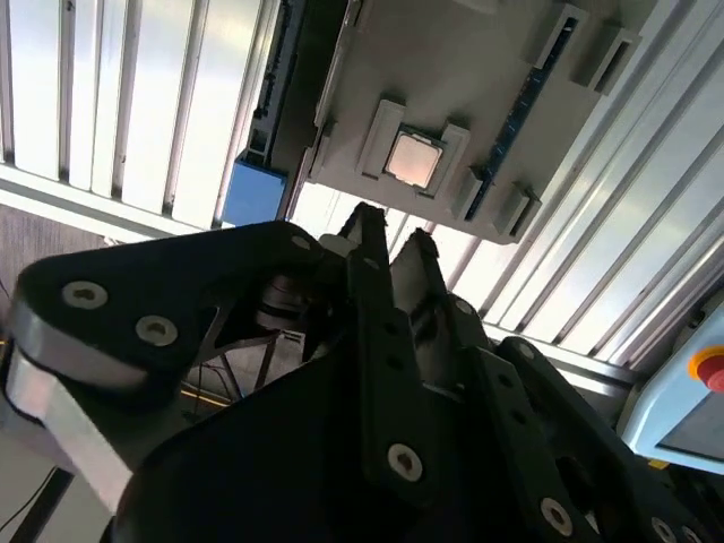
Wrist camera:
**Question:** I want to know how far point (x=42, y=286) is from the camera. Answer in inches. A rough figure will do.
**Answer:** About 3 inches

**Question:** Could you check which is nearer to the camera, point (x=190, y=232) or point (x=638, y=479)?
**Answer:** Point (x=638, y=479)

**Question:** Need the farther of point (x=343, y=156) and point (x=96, y=358) from the camera.
**Answer:** Point (x=343, y=156)

**Question:** whether point (x=98, y=397) is farther from the viewer than point (x=627, y=69)
**Answer:** No

**Question:** How far do you reckon point (x=638, y=479) is from point (x=42, y=286) in inches? A rough figure will do.
**Answer:** About 4 inches

